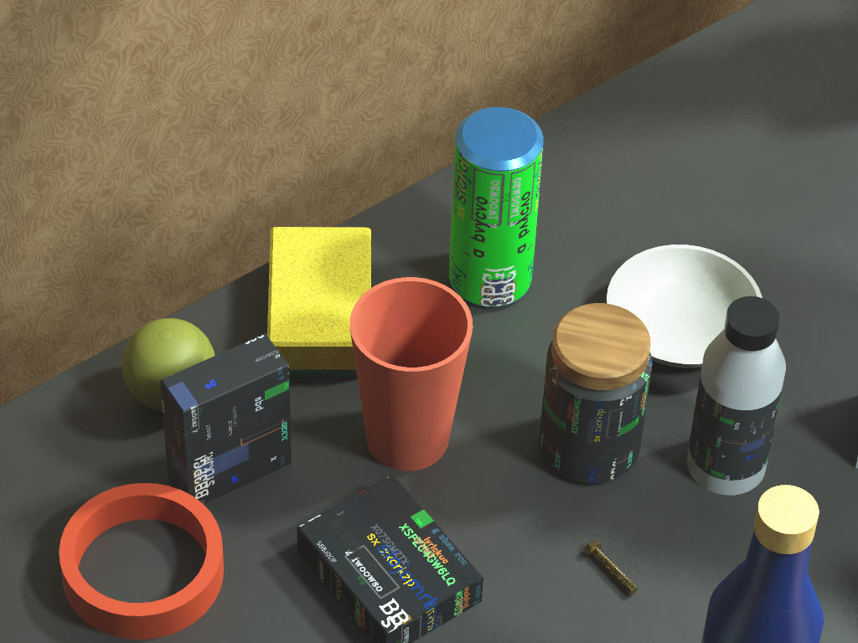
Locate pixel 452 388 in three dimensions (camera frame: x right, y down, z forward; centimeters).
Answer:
(1.4, 3.9, 158.7)

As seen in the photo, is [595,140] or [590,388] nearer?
[590,388]

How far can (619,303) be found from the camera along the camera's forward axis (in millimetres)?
1712

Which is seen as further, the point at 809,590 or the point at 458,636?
the point at 458,636

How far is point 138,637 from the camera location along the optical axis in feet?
5.107

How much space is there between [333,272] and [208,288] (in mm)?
541

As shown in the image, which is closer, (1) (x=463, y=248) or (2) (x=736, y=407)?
(2) (x=736, y=407)

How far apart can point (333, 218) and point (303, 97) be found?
162 mm

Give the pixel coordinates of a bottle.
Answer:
[737,400]

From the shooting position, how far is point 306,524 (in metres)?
1.582

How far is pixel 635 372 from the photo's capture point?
156.5cm

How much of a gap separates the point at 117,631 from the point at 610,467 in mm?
307

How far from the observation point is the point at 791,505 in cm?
134.5

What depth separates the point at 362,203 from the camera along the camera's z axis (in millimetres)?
2286

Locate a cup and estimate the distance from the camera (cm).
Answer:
[404, 395], 157.2 cm

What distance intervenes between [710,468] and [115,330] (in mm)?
705

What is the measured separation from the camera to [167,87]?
79.77 inches

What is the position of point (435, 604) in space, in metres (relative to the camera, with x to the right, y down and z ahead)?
(0.004, 0.161, 1.548)

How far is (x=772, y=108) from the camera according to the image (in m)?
1.846
